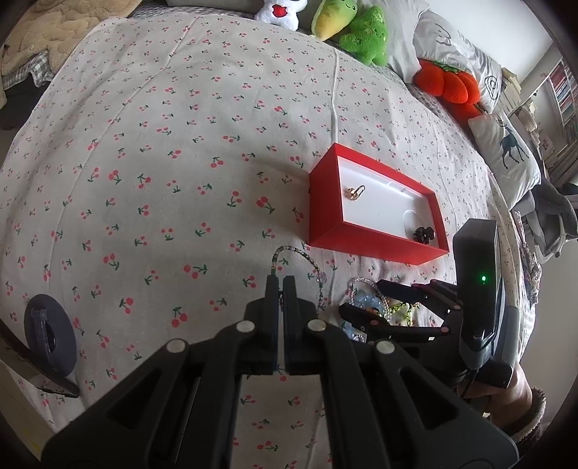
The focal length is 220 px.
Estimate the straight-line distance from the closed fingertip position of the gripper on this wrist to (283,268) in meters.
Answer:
0.065

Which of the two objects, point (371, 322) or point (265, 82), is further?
point (265, 82)

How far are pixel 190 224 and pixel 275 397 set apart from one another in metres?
0.167

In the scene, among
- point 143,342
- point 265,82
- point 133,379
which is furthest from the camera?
point 265,82

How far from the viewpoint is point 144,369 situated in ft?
0.166

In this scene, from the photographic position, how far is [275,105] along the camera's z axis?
27.0cm

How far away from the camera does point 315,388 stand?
158 mm

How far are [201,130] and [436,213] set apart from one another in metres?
0.316

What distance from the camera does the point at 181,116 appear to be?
224 mm

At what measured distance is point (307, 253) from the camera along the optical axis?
0.693 ft

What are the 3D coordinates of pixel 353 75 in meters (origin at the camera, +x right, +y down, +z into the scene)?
(0.146, -0.301, 0.349)

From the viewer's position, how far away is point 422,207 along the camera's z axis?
257mm

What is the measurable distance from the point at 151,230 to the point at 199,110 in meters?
0.161

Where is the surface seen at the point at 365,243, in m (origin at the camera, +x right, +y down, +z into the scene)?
(0.083, 0.016, 0.204)

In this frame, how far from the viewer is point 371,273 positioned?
0.233 metres

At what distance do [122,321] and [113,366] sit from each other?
0.042m

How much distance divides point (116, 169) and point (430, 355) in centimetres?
30.8

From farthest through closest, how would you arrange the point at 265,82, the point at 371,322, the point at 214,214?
the point at 265,82, the point at 214,214, the point at 371,322

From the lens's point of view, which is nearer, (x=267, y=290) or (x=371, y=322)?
(x=267, y=290)

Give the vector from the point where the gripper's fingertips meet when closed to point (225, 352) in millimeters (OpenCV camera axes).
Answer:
(-17, 6, -68)

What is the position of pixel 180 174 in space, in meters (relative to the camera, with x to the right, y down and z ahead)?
(-0.095, -0.050, 0.194)

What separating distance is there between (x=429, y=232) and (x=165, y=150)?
310 mm

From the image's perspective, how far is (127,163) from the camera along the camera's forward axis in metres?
0.181

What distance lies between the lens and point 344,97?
340 mm

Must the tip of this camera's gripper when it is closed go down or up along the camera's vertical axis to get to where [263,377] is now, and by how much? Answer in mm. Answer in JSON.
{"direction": "down", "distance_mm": 88}

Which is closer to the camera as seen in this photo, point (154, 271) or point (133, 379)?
point (133, 379)

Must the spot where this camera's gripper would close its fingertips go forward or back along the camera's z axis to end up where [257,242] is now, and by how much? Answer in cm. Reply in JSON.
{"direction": "forward", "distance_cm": 6.6}
